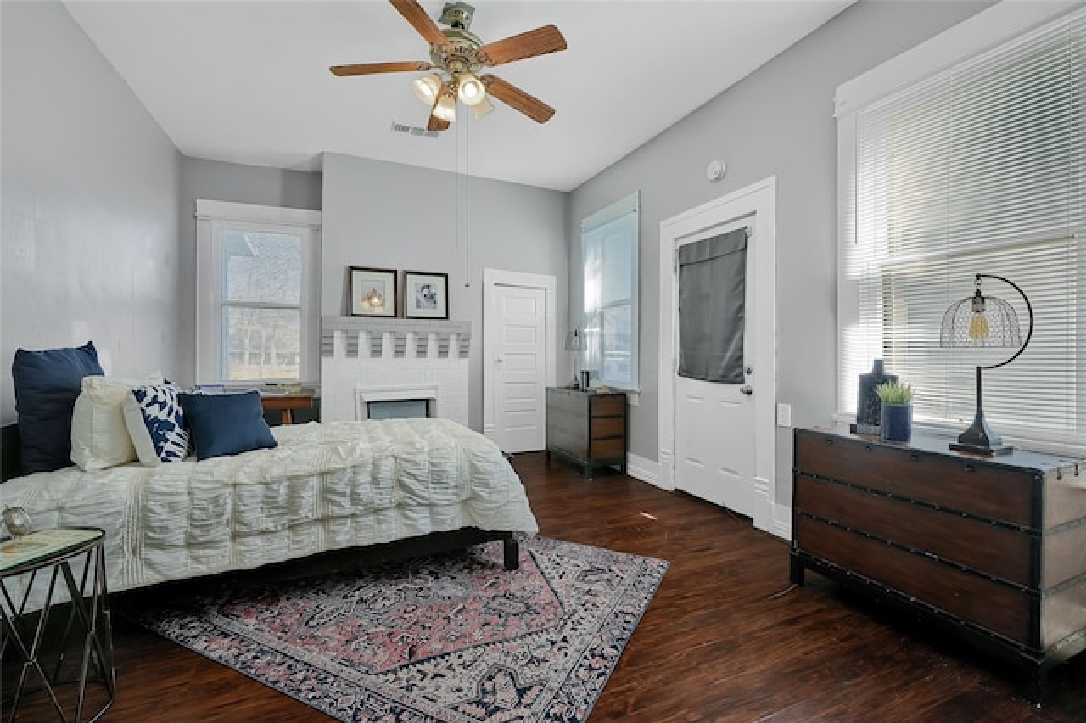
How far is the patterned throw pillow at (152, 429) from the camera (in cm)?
218.2
